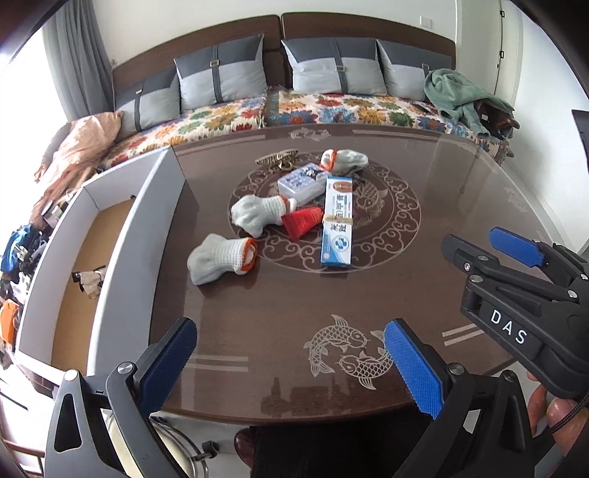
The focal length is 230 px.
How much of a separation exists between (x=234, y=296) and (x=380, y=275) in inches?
8.24

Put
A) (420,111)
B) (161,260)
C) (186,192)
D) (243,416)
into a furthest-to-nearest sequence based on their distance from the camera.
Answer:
(420,111) > (186,192) > (161,260) > (243,416)

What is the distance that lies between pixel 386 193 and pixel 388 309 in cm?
24.1

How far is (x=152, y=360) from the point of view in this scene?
0.071 m

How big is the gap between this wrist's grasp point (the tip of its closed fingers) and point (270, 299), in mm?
174

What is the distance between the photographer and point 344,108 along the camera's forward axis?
34.51 inches

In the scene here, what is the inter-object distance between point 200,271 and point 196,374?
0.141 meters

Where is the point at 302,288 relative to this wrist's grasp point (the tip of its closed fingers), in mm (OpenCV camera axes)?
(20, 10, 177)

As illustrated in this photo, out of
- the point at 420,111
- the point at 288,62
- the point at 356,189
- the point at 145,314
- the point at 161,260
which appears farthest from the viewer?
the point at 288,62

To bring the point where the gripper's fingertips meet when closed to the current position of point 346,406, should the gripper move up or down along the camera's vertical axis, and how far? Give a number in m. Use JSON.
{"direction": "down", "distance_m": 0.138}

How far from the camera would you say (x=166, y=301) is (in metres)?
0.311

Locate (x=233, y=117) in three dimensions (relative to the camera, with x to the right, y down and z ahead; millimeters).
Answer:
(-259, -650, 904)

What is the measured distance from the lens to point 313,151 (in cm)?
51.3

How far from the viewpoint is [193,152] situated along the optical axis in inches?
23.20

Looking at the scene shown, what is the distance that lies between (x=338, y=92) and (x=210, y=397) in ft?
4.658

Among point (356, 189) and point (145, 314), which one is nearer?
point (145, 314)

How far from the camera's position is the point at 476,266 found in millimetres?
94

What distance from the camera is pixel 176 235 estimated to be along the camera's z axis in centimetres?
39.0

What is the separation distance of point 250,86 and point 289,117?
1.641ft

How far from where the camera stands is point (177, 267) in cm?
34.7

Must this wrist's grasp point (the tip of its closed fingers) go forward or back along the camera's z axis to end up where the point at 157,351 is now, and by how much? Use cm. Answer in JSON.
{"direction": "back", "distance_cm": 5.4}

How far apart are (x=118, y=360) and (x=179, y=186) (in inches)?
15.53

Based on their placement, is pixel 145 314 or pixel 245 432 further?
pixel 245 432

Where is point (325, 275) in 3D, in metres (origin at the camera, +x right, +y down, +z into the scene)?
(0.052, 0.028, 0.314)

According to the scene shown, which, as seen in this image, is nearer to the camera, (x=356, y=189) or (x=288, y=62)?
(x=356, y=189)

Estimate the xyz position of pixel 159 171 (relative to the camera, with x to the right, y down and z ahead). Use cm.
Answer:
(-25.0, -16.3, 36.7)

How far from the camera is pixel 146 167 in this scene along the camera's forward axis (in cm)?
42.8
